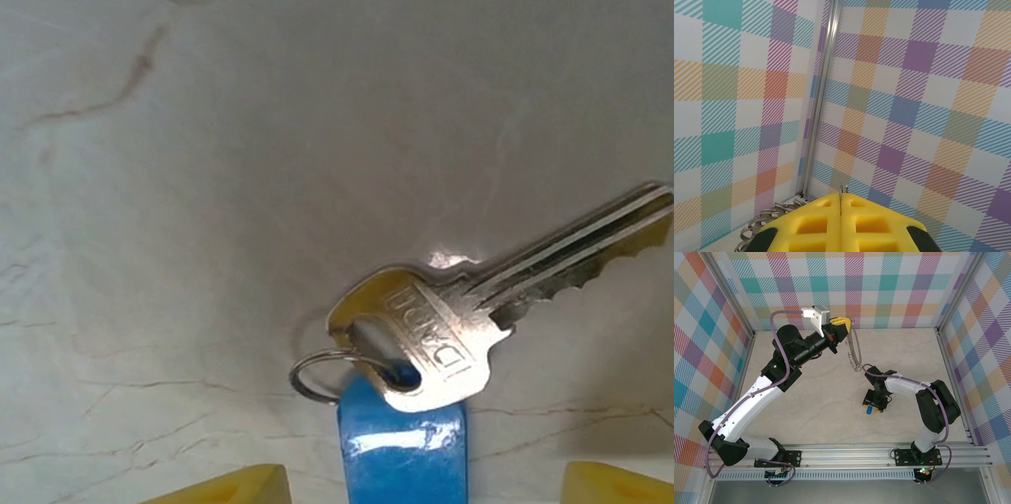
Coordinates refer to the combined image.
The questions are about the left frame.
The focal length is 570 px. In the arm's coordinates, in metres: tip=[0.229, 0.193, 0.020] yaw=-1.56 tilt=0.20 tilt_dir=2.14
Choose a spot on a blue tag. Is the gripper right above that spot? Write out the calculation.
Blue tag: at (399, 464)
Where the gripper would land: (428, 466)
Gap right in the image ≈ -0.005 m
Gap up in the image ≈ 0.000 m
Image right, in the arm's axes = (cos(yaw), sin(yaw)) = (cos(-1.56), sin(-1.56)) = (0.011, -1.000)
Image up, in the arm's axes = (-sin(yaw), cos(yaw)) = (1.000, 0.011)
Move = gap right × image right + gap up × image up = -0.005 × (0.011, -1.000) + 0.000 × (1.000, 0.011) = (0.000, 0.005) m
Target = tip + move = (0.229, 0.193) + (0.000, 0.005) = (0.229, 0.198) m
Length of the move = √(0.000² + 0.005²) = 0.005 m
Lined up (within 0.02 m)? 0.005 < 0.02, so yes
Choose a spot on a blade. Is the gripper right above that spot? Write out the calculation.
Blade: at (579, 242)
Where the gripper would land: (428, 466)
Gap right in the image ≈ 0.019 m
Gap up in the image ≈ 0.044 m
Image right, in the arm's axes = (cos(yaw), sin(yaw)) = (cos(-1.56), sin(-1.56)) = (0.011, -1.000)
Image up, in the arm's axes = (-sin(yaw), cos(yaw)) = (1.000, 0.011)
Move = gap right × image right + gap up × image up = 0.019 × (0.011, -1.000) + 0.044 × (1.000, 0.011) = (0.044, -0.019) m
Target = tip + move = (0.229, 0.193) + (0.044, -0.019) = (0.273, 0.174) m
Length of the move = √(0.044² + (-0.019)²) = 0.048 m
Lined up (within 0.02 m)? 0.048 ≥ 0.02, so no
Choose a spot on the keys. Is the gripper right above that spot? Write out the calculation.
Keys: at (419, 335)
Where the gripper would land: (428, 466)
Gap right in the image ≈ -0.002 m
Gap up in the image ≈ 0.026 m
Image right, in the arm's axes = (cos(yaw), sin(yaw)) = (cos(-1.56), sin(-1.56)) = (0.011, -1.000)
Image up, in the arm's axes = (-sin(yaw), cos(yaw)) = (1.000, 0.011)
Move = gap right × image right + gap up × image up = -0.002 × (0.011, -1.000) + 0.026 × (1.000, 0.011) = (0.026, 0.002) m
Target = tip + move = (0.229, 0.193) + (0.026, 0.002) = (0.255, 0.195) m
Length of the move = √(0.026² + 0.002²) = 0.026 m
Lined up (within 0.02 m)? 0.026 ≥ 0.02, so no
